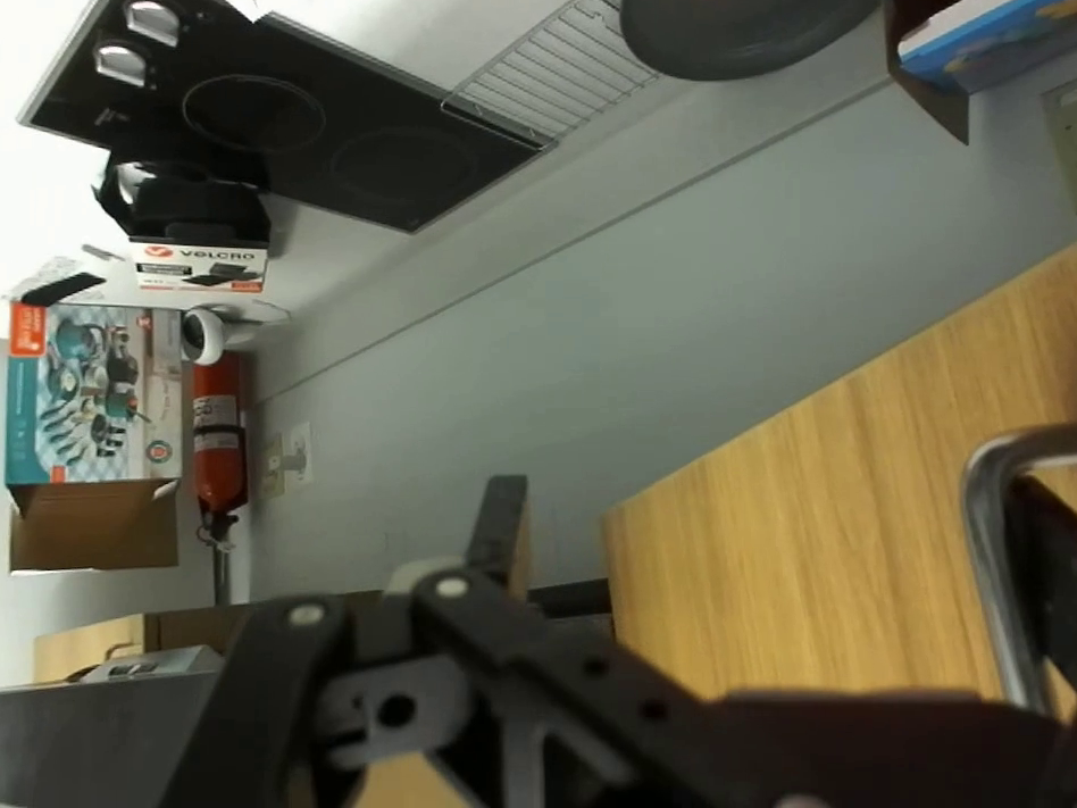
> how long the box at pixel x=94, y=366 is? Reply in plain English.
Along its longest axis, the box at pixel x=94, y=366 measures 0.426 metres.
